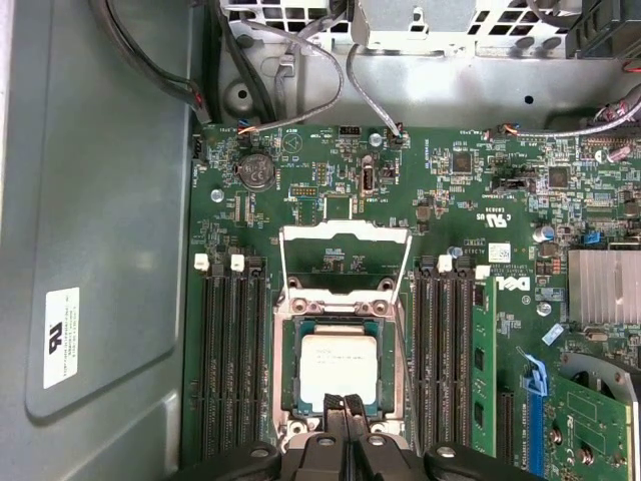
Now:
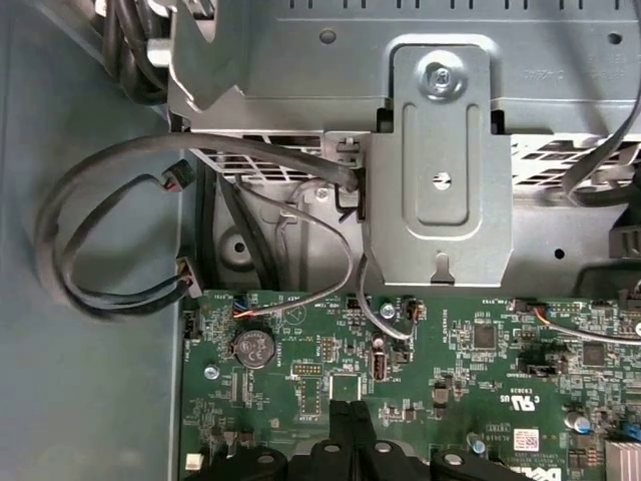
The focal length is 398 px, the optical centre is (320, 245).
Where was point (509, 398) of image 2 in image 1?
[484, 216]
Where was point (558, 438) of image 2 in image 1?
[527, 251]
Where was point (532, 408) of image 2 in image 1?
[504, 225]
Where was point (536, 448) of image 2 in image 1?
[508, 260]
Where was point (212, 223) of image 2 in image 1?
[218, 75]
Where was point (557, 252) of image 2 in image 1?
[527, 98]
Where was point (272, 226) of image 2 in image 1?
[272, 79]
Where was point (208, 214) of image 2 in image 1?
[214, 66]
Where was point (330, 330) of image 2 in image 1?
[324, 157]
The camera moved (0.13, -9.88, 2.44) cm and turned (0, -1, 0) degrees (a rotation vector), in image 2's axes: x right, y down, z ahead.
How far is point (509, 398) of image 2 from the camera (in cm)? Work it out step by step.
In image 1: (484, 216)
Lens distortion: small
With the camera's turn undone = (484, 216) rotated by (0, 1, 0) degrees = (492, 216)
Disparity in y = 216 - 398 = -182 px
Pixels from centre = 216 - 245 = -29 px
Depth = (focal length * move down - pixels from centre * move ahead) / disparity = (398 * (-9.88) - (-29) * 2.44) / (-182) = (-3932.24 - (-70.76)) / (-182) = -3861.48 / (-182) = 21.2 cm
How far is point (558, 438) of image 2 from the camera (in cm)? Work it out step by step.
In image 1: (527, 251)
Lens distortion: small
With the camera's turn undone = (527, 251) rotated by (0, 1, 0) degrees = (536, 251)
Disparity in y = 251 - 438 = -187 px
Pixels from centre = 251 - 245 = 6 px
Depth = (focal length * move down - pixels from centre * move ahead) / disparity = (398 * (-9.88) - 6 * 2.44) / (-187) = (-3932.24 - 14.64) / (-187) = -3946.88 / (-187) = 21.1 cm
